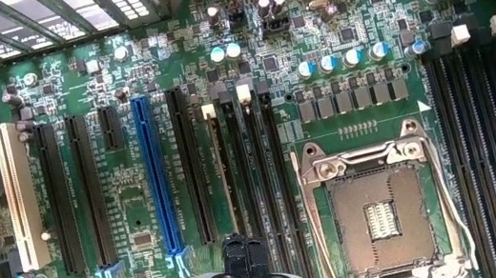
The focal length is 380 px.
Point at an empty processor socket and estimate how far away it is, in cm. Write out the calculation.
Pixel: (377, 218)
Opposite edges: (369, 171), (396, 272)
Size in pixels = sqrt((396 - 369)^2 + (272 - 171)^2) = 105 px
True size: about 5.7 cm
Depth = focal length * true size / size in pixels = 380 * 5.7 / 105 = 20.6 cm
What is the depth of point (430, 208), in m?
0.205
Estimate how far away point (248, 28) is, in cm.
21.5
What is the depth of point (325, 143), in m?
0.210
